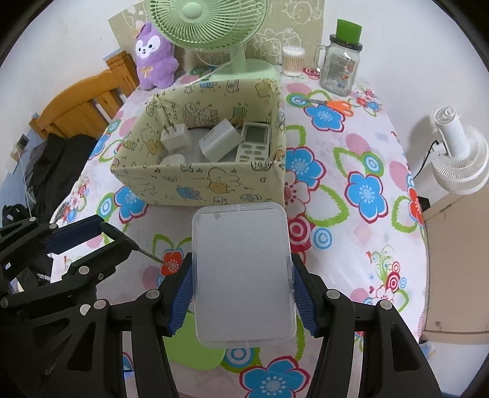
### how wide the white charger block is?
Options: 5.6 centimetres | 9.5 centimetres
5.6 centimetres

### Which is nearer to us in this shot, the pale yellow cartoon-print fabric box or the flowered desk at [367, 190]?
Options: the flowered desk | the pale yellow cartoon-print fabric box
the pale yellow cartoon-print fabric box

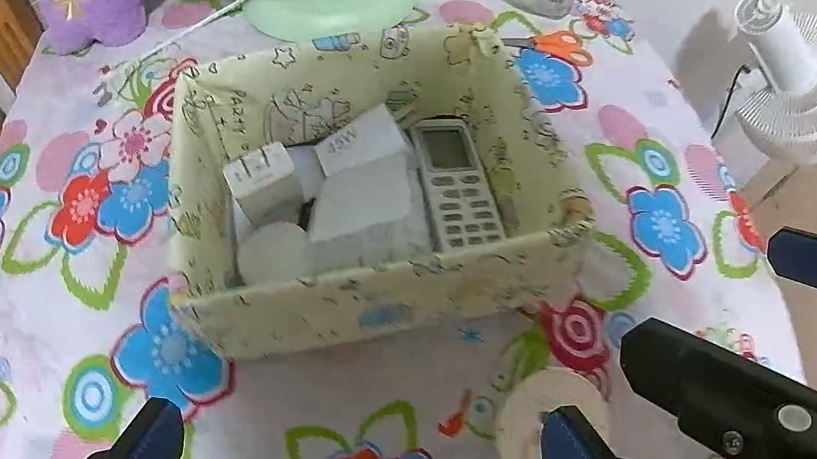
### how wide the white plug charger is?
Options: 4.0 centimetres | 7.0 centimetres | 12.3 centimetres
4.0 centimetres

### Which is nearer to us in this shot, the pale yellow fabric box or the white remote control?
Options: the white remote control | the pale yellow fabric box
the pale yellow fabric box

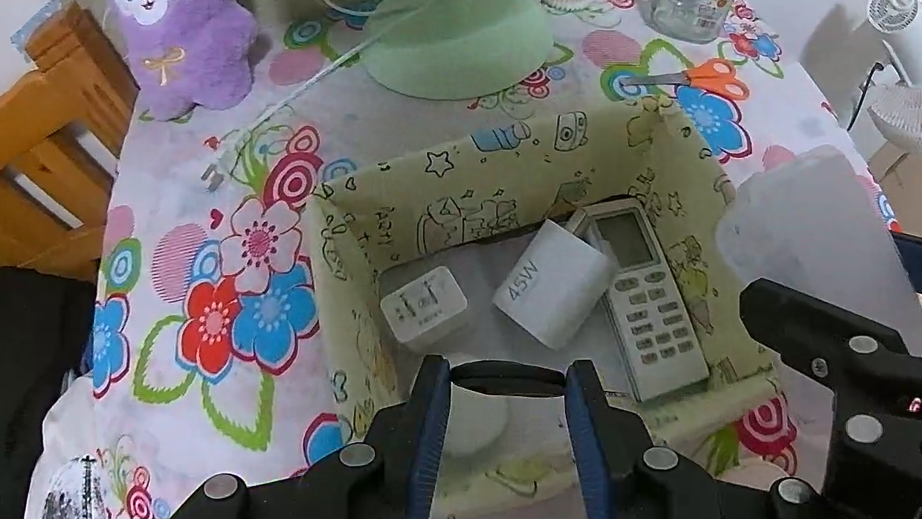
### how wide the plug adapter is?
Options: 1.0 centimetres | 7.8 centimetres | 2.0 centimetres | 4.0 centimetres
4.0 centimetres

